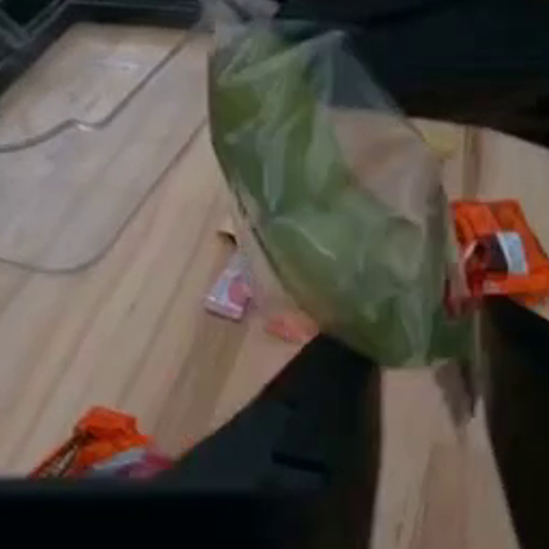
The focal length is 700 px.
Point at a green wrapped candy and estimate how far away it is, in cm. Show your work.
Location: (334, 203)
Edge pixels: (277, 20), (404, 366)
Size in pixels = √((404 − 277)² + (366 − 20)²) = 369 px
Actual size ≈ 4.5 cm
Depth = focal length × actual size ÷ size in pixels = 700 × 4.5 ÷ 369 = 8.5 cm
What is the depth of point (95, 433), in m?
0.320
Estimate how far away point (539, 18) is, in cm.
9.1
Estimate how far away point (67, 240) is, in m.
0.445
